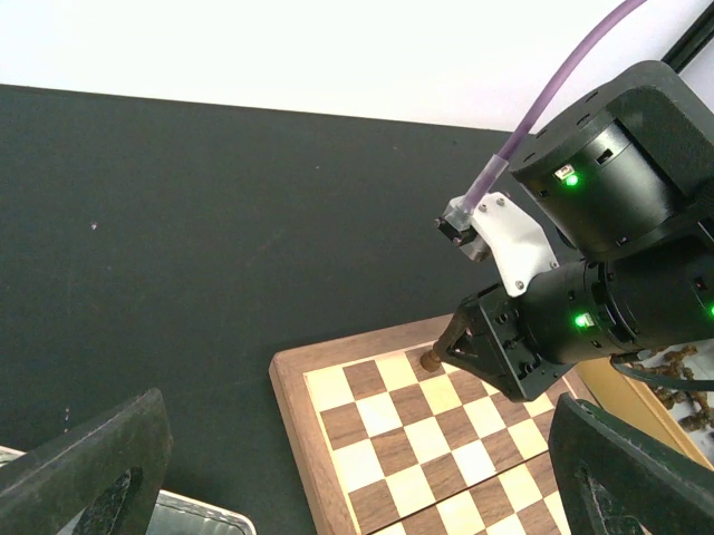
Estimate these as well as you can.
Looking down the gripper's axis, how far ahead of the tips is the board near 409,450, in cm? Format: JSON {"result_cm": 17.0}
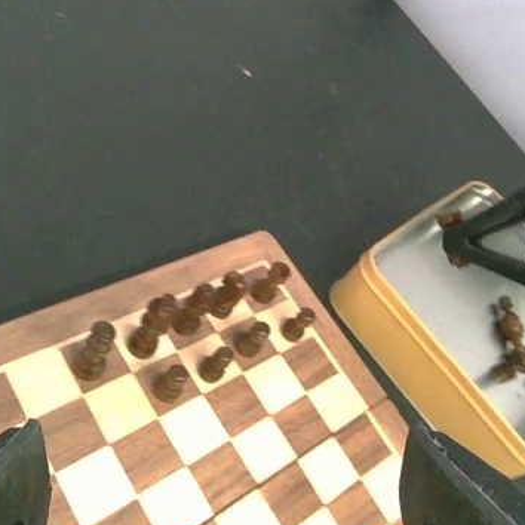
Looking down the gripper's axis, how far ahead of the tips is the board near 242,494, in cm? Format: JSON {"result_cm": 15.4}
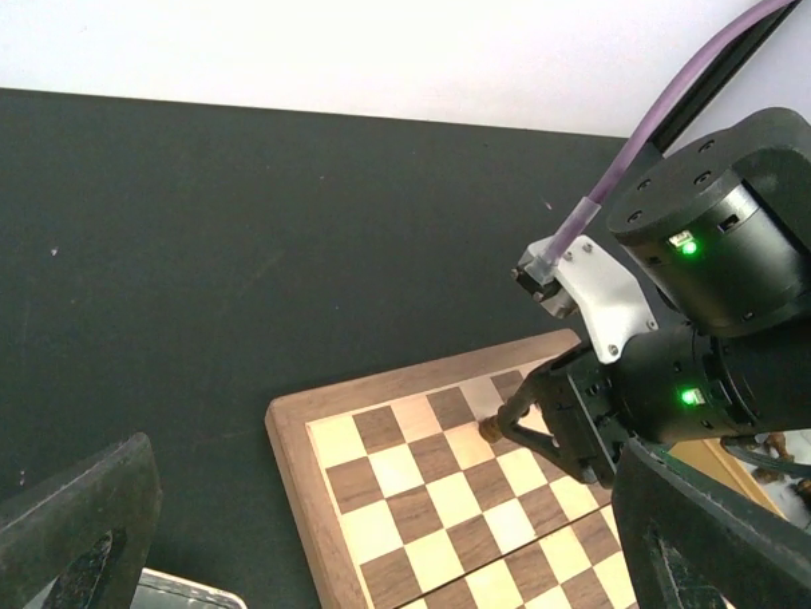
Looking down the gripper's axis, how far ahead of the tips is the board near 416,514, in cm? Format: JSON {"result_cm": 16.8}
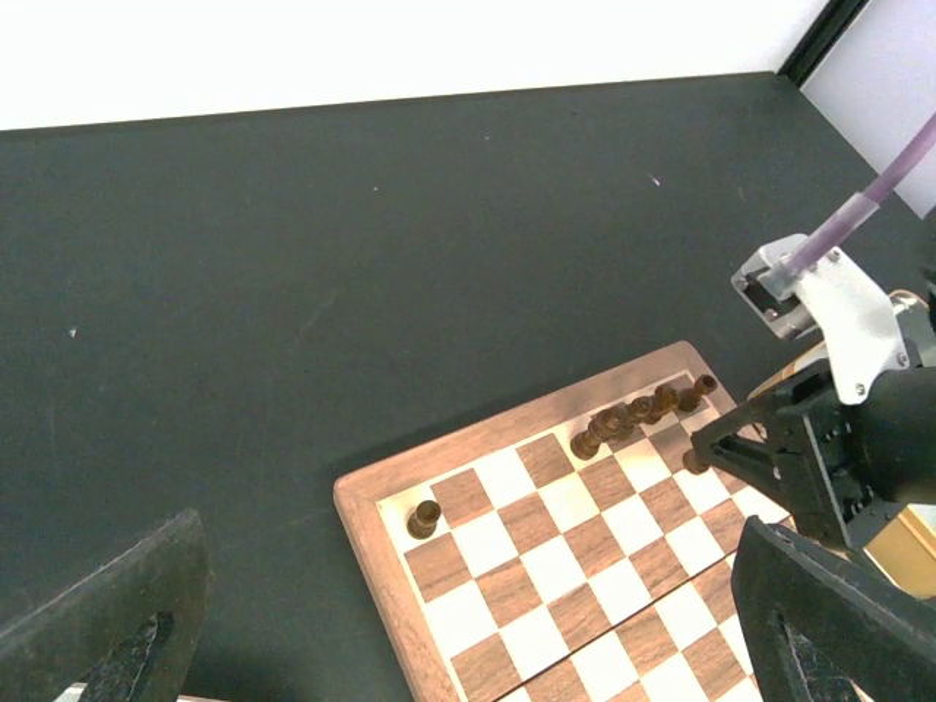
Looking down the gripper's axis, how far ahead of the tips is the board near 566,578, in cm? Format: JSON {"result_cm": 17.4}
